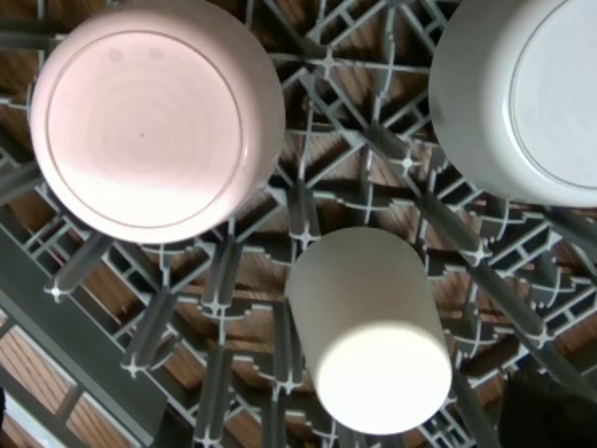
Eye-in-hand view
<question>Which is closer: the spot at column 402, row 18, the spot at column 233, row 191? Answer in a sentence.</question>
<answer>Looking at the spot at column 402, row 18 and the spot at column 233, row 191, what sits nearer the lens is the spot at column 233, row 191.</answer>
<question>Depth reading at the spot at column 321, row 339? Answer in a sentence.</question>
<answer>Seen from the camera, the spot at column 321, row 339 lies at a depth of 230 mm.</answer>
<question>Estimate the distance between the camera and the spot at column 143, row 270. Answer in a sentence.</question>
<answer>The z-distance from the camera to the spot at column 143, row 270 is 315 mm.</answer>
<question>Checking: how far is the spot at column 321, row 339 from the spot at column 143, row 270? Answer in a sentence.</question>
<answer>The estimated distance from the spot at column 143, row 270 to the spot at column 321, row 339 is 137 mm.</answer>
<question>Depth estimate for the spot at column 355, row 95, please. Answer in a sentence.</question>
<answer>Measured from the camera, the spot at column 355, row 95 is 291 mm away.</answer>
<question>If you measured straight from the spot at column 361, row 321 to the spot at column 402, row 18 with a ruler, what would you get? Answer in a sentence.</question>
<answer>Taking depth into account, the spot at column 361, row 321 and the spot at column 402, row 18 are 162 mm apart.</answer>
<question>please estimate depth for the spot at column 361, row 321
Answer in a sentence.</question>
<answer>Relative to the camera, the spot at column 361, row 321 sits at a depth of 217 mm.</answer>
